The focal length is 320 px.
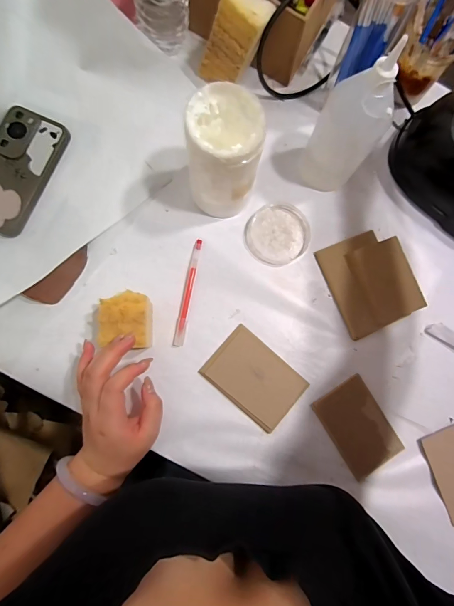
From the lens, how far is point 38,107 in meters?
0.457

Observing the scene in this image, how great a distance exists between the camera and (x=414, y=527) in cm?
40.0

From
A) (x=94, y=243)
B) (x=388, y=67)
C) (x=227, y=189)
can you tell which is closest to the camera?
(x=388, y=67)

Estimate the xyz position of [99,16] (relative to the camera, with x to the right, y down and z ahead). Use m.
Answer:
(-0.158, -0.360, 0.440)

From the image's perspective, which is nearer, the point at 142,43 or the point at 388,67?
the point at 388,67

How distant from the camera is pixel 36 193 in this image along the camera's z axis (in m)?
0.443

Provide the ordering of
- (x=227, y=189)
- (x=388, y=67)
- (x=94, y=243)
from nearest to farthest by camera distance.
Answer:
1. (x=388, y=67)
2. (x=227, y=189)
3. (x=94, y=243)

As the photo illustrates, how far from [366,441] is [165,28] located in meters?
0.625

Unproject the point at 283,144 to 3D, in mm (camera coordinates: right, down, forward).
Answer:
(84, -230, 479)

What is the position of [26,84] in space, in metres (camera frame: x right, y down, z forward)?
(-0.255, -0.280, 0.452)

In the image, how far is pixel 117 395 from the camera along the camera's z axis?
337mm

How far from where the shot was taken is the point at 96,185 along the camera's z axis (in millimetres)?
449

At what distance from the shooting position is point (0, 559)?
0.326m

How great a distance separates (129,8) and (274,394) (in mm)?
551

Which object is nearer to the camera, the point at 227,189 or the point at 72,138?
the point at 227,189

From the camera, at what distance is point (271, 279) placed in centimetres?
44.5

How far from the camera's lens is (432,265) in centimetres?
45.9

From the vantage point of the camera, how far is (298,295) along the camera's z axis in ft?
1.453

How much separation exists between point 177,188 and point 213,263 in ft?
0.381

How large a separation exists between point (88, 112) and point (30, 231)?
0.586 feet

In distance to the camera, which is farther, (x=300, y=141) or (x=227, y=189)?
(x=300, y=141)

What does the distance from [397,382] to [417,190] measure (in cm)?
28.2

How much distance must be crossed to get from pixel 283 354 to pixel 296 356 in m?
0.017
